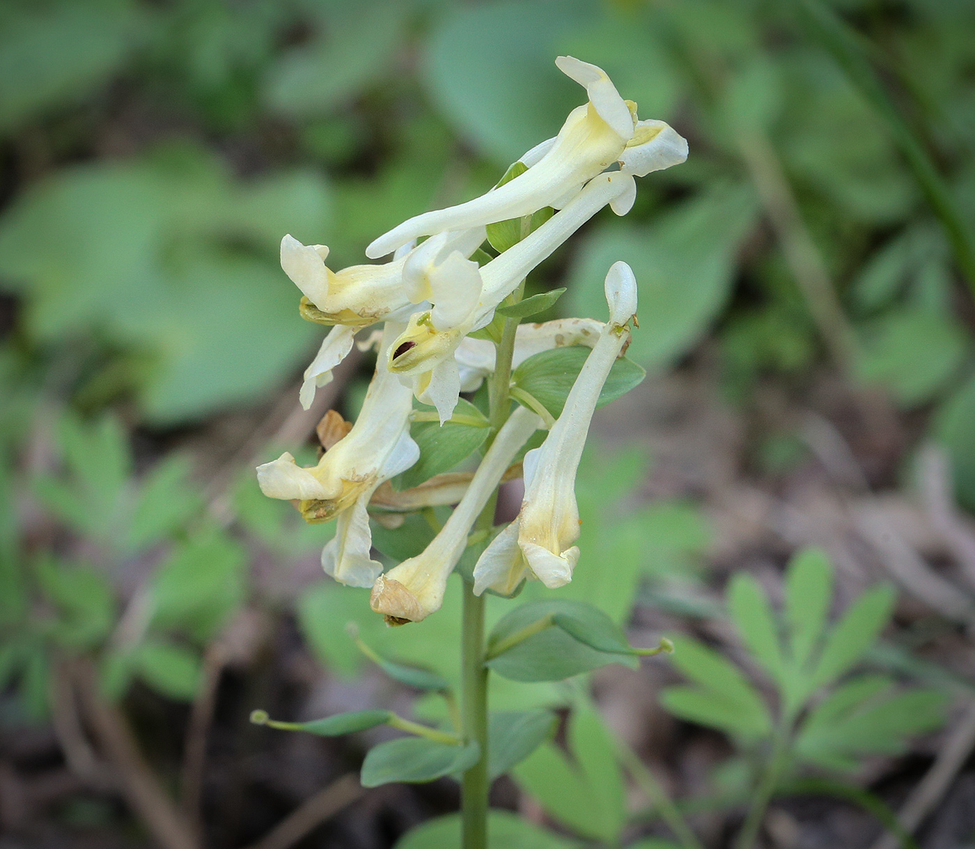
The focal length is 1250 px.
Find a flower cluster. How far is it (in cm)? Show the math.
Position in the image: (460, 361)
Edge pixels: (370, 602), (597, 68)
Span in the image = √((597 - 370)² + (602 - 68)²) = 580 px
Physical span ≈ 4.4 cm
Distance = focal length × physical span / span in the image = 1250 × 4.4 / 580 = 9.5 cm
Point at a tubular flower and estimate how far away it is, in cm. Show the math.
Position in the image: (558, 467)
Edge pixels: (509, 593), (632, 271)
Span in the image = √((632 - 509)² + (593 - 271)²) = 345 px
Physical span ≈ 2.6 cm
Distance = focal length × physical span / span in the image = 1250 × 2.6 / 345 = 9.4 cm
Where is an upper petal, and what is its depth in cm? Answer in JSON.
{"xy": [599, 94], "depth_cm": 9.2}
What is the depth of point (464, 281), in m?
0.087
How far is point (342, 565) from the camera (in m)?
0.096
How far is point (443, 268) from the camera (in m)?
0.087
